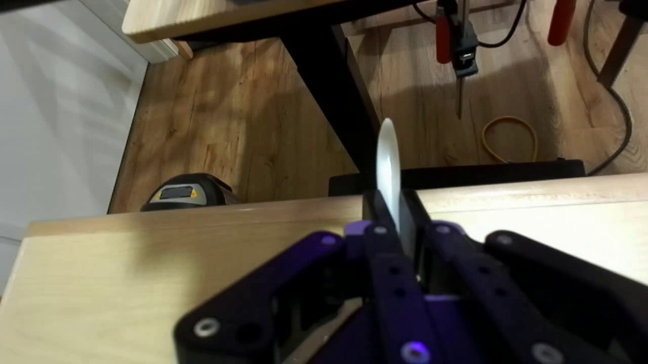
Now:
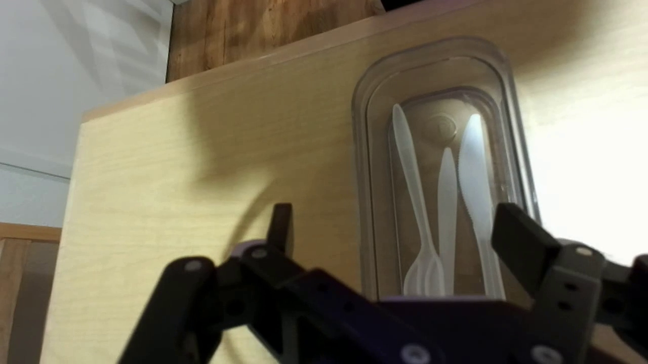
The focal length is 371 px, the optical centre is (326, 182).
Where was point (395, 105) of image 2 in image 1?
hidden
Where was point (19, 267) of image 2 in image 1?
out of view
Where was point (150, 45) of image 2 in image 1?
[117, 100]
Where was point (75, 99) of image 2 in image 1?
[28, 152]
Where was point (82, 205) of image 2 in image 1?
[9, 325]
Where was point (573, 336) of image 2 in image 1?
on the gripper
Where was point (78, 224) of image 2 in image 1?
[1, 345]
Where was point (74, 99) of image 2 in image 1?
[27, 152]
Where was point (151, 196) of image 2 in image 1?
[80, 331]
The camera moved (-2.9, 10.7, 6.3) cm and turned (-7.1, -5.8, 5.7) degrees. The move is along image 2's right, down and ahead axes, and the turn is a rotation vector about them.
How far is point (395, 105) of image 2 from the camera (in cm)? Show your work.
In image 1: hidden, so can't triangulate
Depth by eye ≈ 25.4 cm
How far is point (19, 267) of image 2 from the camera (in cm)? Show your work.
In image 1: out of view, so can't triangulate
Depth by eye ≈ 81.9 cm
